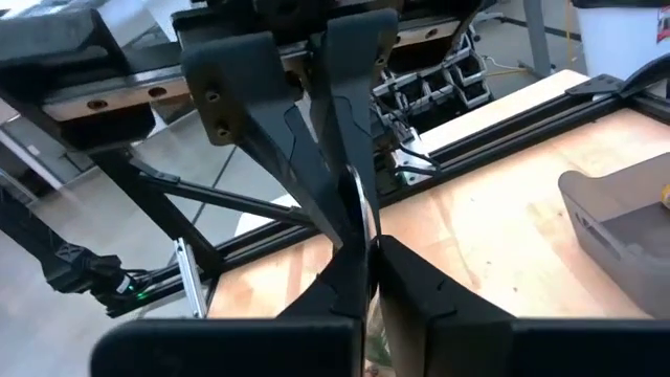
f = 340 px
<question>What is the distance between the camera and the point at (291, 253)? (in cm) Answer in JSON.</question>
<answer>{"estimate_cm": 59.2}</answer>
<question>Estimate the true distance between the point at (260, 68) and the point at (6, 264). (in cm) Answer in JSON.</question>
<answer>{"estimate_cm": 623.2}</answer>
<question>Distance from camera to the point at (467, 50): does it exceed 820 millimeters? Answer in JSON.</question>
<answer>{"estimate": true}</answer>
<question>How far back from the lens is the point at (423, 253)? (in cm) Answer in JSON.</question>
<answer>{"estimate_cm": 45.2}</answer>
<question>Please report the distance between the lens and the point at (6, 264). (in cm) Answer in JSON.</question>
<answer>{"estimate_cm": 445.5}</answer>
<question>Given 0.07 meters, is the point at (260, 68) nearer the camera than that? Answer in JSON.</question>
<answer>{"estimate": false}</answer>
